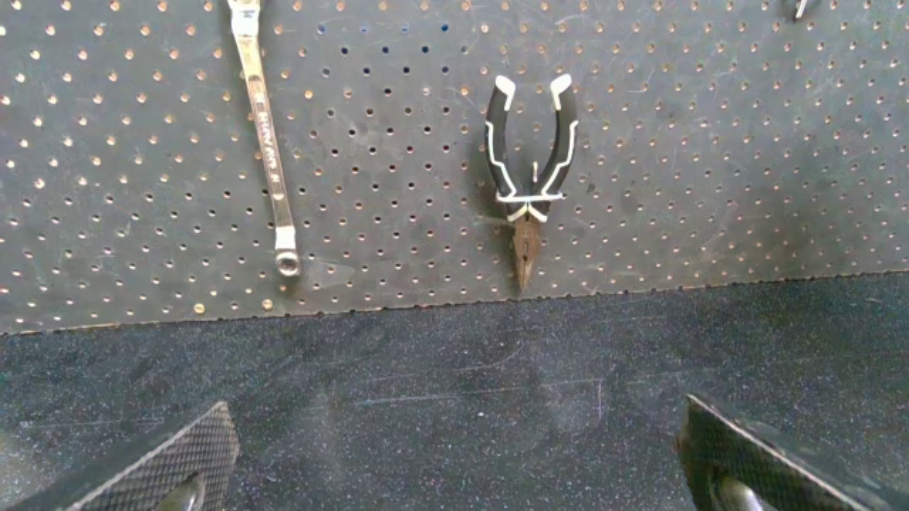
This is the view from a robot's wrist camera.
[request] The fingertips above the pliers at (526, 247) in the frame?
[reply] No.
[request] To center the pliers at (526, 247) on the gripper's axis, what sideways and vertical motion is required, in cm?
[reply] To line the gripper up with the pliers at (526, 247) in its own frame, it should move 4.6 centimetres to the right and 7.7 centimetres down.
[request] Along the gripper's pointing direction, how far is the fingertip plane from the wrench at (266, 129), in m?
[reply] Estimated 0.227 metres.
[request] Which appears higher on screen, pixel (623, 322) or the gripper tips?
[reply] In the 2D image, pixel (623, 322) appears higher than the gripper tips.
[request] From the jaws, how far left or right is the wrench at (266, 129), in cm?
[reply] 13.2 centimetres to the left, approximately.
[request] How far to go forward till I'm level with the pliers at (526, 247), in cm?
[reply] Roughly 25.2 centimetres ahead of the tips.
